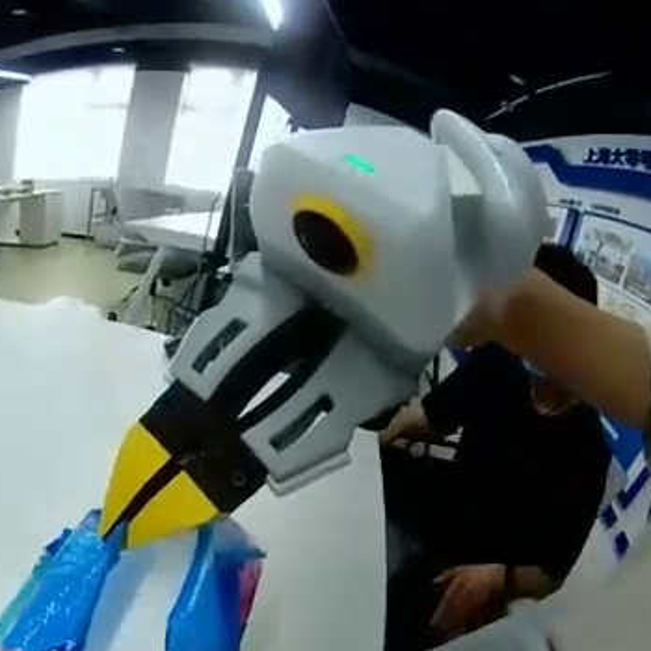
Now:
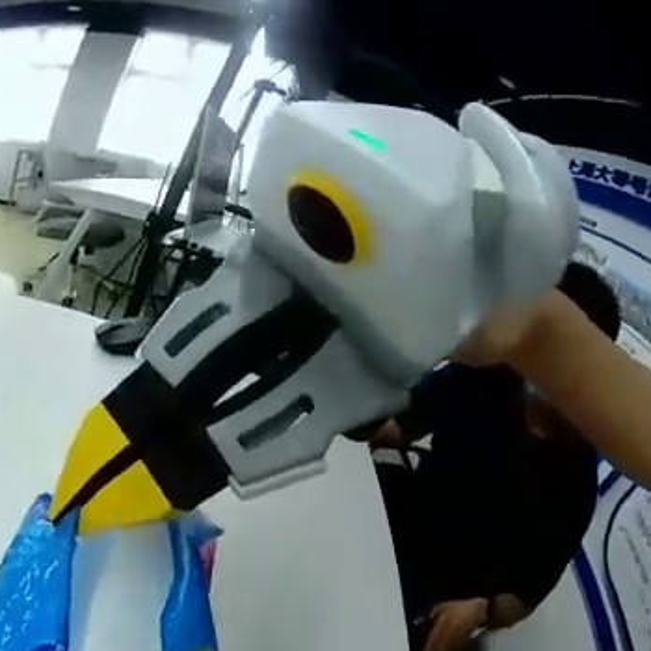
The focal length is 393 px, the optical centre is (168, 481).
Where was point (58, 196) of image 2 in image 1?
[133, 233]
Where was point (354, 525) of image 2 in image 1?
[347, 470]
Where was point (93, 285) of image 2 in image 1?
[168, 312]
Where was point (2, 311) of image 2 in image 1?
[96, 330]
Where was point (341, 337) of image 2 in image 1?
moved
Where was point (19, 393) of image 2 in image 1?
[110, 381]
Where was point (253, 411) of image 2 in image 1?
moved
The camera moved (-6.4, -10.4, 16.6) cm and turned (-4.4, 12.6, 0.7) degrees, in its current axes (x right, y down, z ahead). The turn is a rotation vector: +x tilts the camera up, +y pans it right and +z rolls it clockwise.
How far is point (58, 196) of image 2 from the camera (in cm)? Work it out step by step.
Match in image 1: (133, 233)
Lens distortion: too large to triangulate
Estimated depth ≈ 148.7 cm
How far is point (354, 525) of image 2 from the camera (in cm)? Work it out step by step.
Match in image 1: (347, 470)
Lens distortion: too large to triangulate
Estimated depth ≈ 38.1 cm
